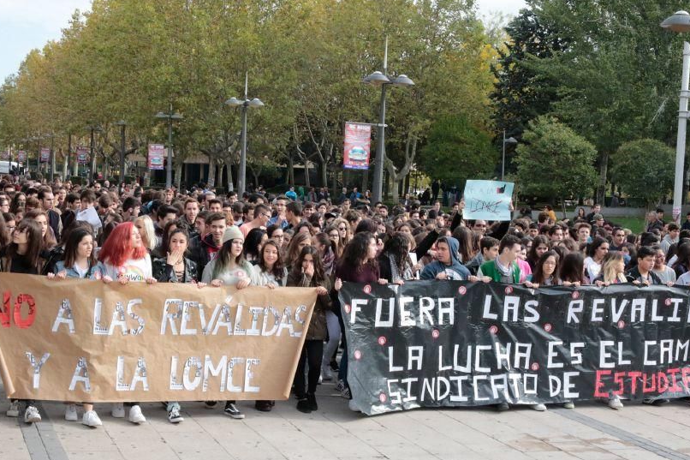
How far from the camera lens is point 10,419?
7.76m

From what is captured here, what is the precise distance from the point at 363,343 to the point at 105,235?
3.16 meters

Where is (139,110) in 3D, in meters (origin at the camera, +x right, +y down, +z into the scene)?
(-10.31, -6.00, 48.06)

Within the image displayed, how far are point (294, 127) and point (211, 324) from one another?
151 feet

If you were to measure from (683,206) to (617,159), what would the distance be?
638 cm

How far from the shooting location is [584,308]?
944 centimetres

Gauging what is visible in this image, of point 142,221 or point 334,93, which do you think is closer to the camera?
point 142,221

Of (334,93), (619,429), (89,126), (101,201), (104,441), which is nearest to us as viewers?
(104,441)

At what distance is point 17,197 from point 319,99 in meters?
36.2

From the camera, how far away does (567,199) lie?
4115cm

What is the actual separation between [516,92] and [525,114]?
1.28m

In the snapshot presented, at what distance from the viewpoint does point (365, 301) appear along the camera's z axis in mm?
8647

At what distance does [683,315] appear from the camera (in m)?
9.87

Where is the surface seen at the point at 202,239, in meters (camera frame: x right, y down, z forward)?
(-1.48, 0.10, 9.97)

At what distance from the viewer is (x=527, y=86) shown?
4896 cm

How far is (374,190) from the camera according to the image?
25.3 meters

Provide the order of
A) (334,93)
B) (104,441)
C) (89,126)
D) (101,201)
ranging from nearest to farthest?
(104,441), (101,201), (334,93), (89,126)

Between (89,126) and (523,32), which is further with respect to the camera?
(89,126)

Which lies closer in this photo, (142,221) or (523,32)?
(142,221)

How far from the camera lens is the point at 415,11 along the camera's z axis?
47.5 m

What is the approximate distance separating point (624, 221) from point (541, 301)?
34266 mm

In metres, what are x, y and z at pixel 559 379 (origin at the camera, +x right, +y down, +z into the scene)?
(2.10, 1.47, 9.32)

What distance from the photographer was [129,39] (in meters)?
48.2
